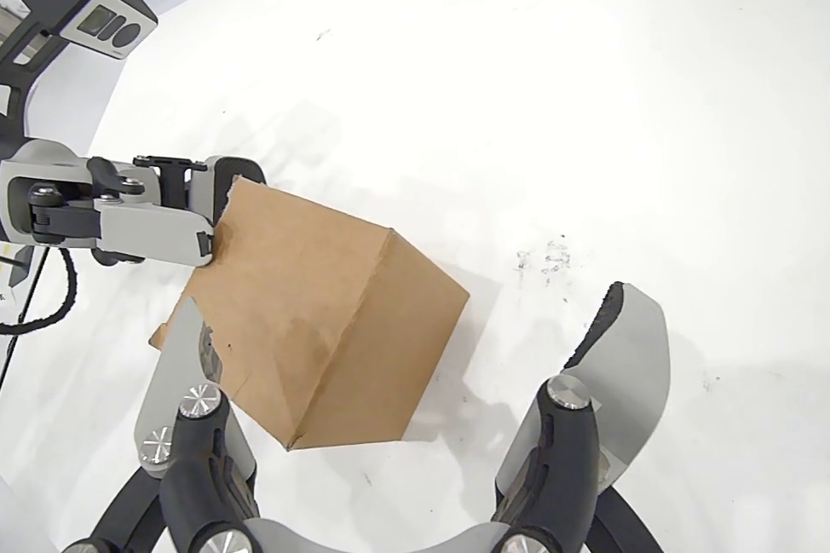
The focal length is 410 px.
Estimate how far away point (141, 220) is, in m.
0.16
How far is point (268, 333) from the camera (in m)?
0.14
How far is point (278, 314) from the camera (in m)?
0.14
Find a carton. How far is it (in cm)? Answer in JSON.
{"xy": [332, 324], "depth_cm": 12.6}
